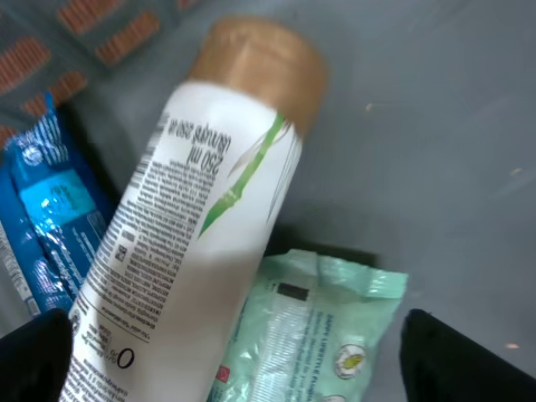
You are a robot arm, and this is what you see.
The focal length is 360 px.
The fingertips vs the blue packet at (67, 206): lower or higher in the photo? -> lower
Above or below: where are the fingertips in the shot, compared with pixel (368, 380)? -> above
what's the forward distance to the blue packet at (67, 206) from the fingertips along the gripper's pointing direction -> 5.2 centimeters
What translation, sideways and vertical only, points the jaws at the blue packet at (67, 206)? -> 6.2 centimeters left, 1.0 centimeters up
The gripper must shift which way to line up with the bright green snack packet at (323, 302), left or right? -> right
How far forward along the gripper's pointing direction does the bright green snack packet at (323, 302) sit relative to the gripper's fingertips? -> 3.2 centimeters
